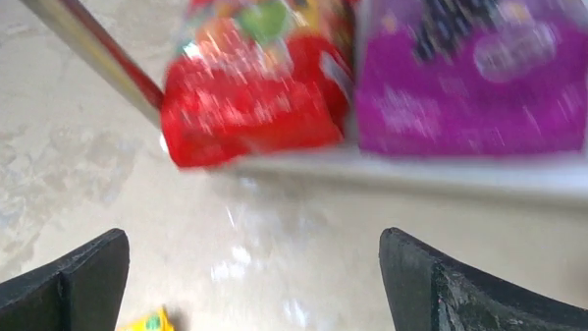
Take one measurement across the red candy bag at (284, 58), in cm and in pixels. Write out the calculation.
True size ≈ 12.9 cm
Endpoints: (175, 58), (351, 58)
Apparent size = 351 - 175 = 176 px
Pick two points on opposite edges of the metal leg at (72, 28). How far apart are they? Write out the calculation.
True size ≈ 2.2 cm
Endpoints: (63, 39), (88, 12)
Apparent size = √((88 - 63)² + (39 - 12)²) = 37 px
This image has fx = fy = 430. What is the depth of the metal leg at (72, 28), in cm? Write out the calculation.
Depth = focal length × true size / apparent size = 430 × 2.2 / 37 = 25.6 cm
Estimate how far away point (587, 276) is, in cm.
29.8
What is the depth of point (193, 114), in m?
0.303
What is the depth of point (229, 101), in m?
0.292
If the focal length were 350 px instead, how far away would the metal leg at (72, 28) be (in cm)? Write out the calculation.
Depth = focal length × true size / apparent size = 350 × 2.2 / 37 = 20.8 cm
